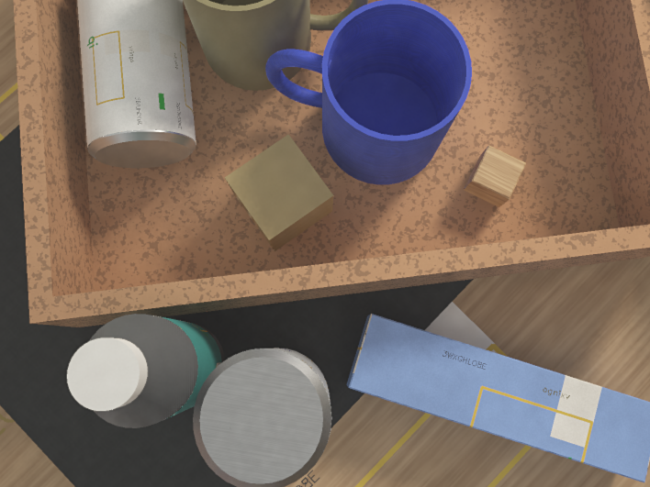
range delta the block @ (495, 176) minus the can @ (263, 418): 11cm
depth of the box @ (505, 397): 40cm
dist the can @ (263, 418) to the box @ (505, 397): 16cm
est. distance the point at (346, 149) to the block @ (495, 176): 10cm
